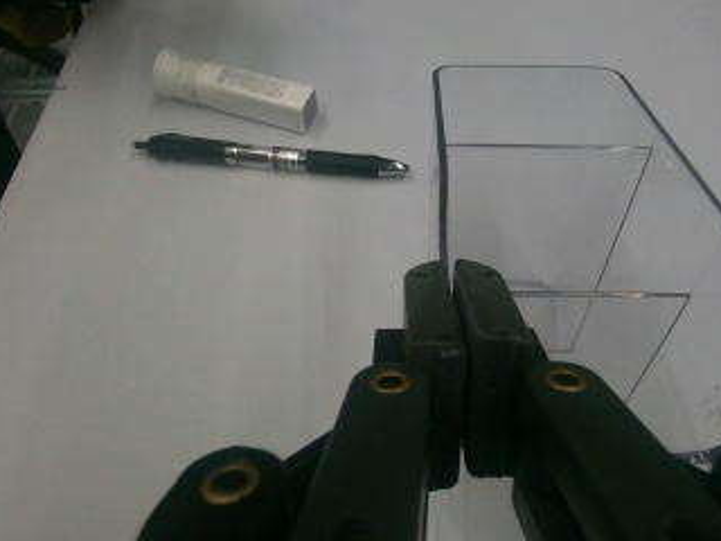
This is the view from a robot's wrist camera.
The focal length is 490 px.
Taking depth into account, what's the distance between pixel (61,228) and pixel (607,436)?
10.6in.
Which of the two, pixel (607,436) or pixel (145,208), is further from the camera?
Pixel (145,208).
How far does pixel (61,228) lie from the point of view of this shot?
10.0in.
Pixel (34,373) is how far from the camera?
8.5in.
Between pixel (541,384) and pixel (194,82), which is further from where the shot was taken?
Pixel (194,82).
